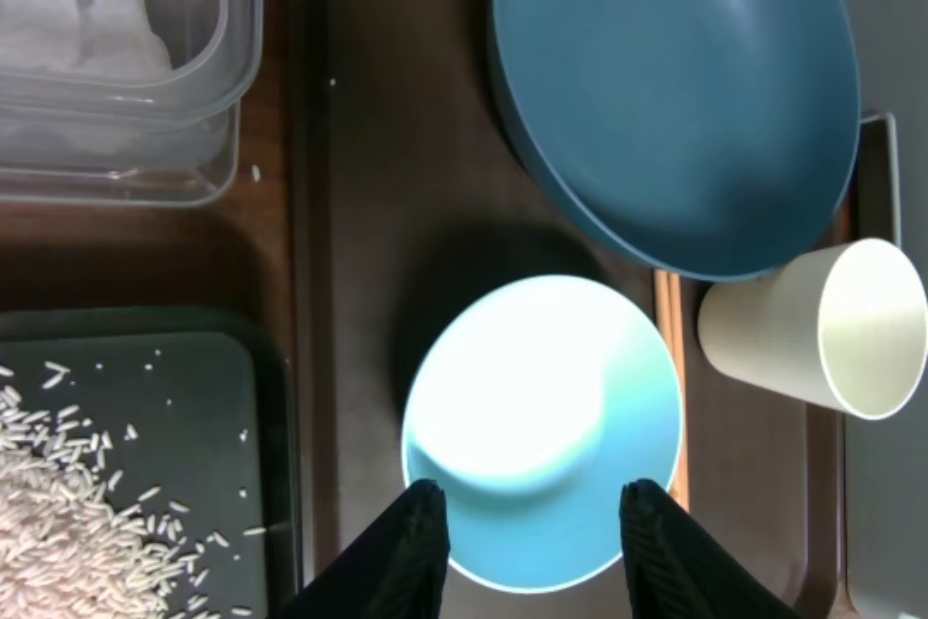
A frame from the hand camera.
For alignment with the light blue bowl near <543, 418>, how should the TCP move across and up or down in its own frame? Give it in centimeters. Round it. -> 1 cm right; 9 cm down
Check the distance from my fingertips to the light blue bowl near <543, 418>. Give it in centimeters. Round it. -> 16 cm
